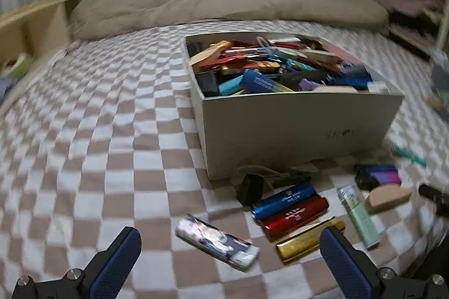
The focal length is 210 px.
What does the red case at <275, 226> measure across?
My estimate is 2.3 cm.
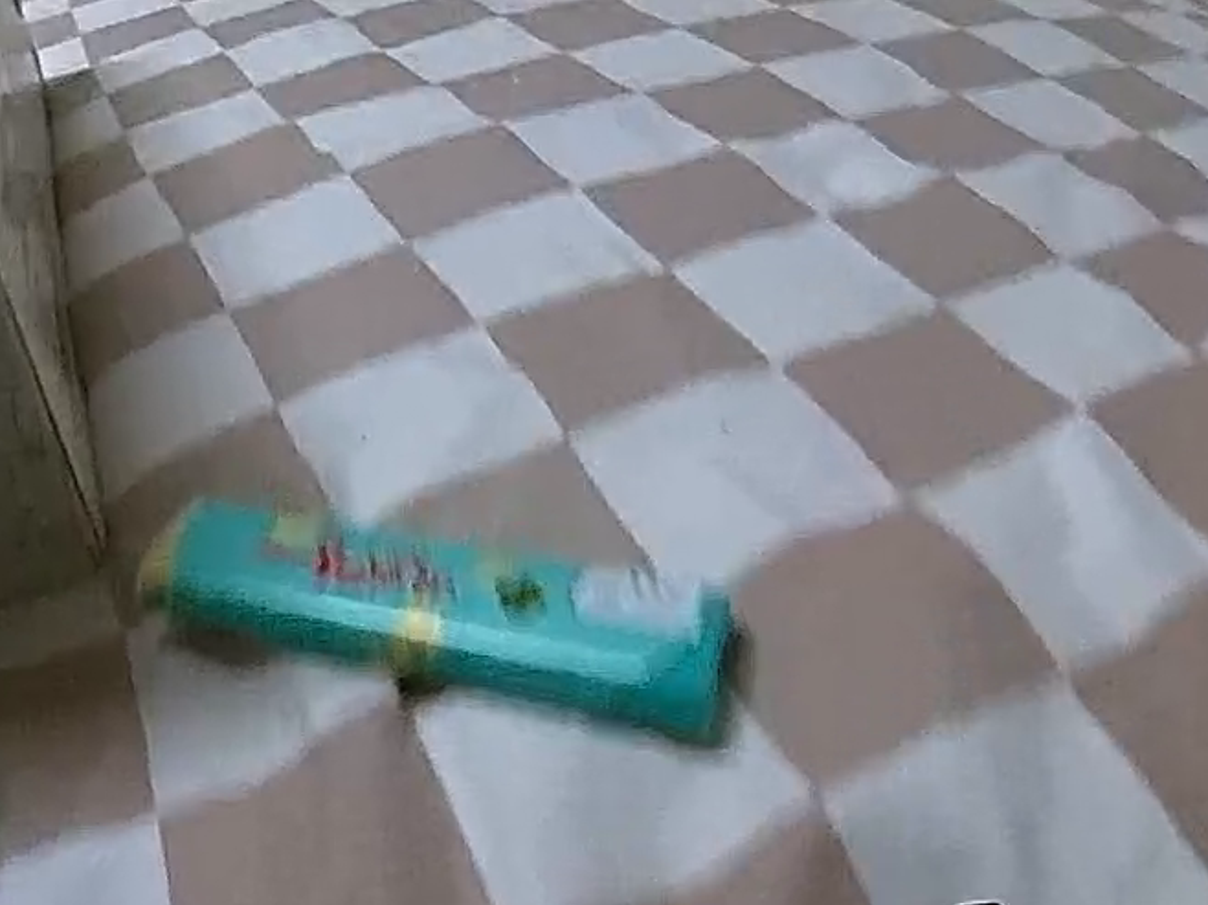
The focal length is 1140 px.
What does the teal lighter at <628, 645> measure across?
My estimate is 1.9 cm.
